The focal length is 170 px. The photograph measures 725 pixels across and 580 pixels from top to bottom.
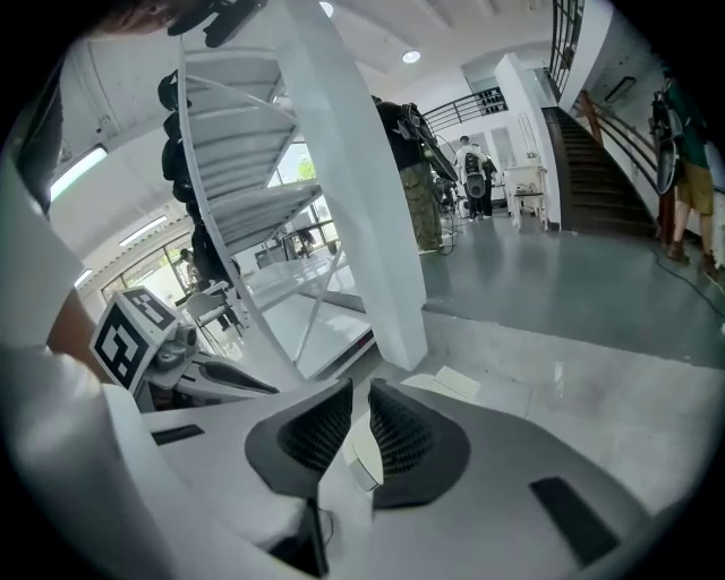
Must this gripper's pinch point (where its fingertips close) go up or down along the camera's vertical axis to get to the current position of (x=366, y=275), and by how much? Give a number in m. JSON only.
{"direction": "up", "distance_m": 0.118}

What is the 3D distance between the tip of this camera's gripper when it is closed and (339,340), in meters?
0.90

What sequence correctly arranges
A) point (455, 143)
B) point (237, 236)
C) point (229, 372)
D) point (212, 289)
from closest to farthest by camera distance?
point (229, 372) → point (237, 236) → point (212, 289) → point (455, 143)

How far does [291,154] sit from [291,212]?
5768 millimetres

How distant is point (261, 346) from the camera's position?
1.65m

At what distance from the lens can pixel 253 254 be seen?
3.88 meters

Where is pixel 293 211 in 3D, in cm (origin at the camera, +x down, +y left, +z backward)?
(-55.4, 48.7, -106.4)

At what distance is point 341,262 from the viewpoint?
0.84 m

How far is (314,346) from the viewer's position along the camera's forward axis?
3.177 ft

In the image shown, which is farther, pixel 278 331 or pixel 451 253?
pixel 451 253

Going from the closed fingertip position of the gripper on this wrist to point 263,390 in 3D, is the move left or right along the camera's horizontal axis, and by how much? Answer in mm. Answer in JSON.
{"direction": "left", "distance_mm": 109}

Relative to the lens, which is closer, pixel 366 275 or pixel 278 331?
pixel 366 275

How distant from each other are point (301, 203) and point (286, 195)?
10.91 inches

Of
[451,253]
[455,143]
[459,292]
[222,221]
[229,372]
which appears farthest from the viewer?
[455,143]

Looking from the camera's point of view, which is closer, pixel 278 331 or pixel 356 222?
pixel 356 222

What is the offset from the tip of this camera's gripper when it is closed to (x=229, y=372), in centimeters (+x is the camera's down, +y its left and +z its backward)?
(4.1, 15.2, -5.2)

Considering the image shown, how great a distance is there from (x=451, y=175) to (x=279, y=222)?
1538mm

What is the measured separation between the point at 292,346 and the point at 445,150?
6.42 metres

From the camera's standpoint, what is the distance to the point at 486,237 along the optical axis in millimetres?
1590

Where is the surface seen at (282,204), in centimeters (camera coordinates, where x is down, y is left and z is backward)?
(-47.5, 44.6, -81.9)

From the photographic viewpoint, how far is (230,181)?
3.049ft

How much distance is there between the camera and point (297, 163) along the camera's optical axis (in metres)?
4.80

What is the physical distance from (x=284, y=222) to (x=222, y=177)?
23.53 inches

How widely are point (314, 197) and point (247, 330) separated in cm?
213.7

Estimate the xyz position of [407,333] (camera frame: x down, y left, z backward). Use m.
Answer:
(0.191, -0.194, -0.757)

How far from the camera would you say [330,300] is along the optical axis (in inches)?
58.38

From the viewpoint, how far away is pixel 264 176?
3.665 feet
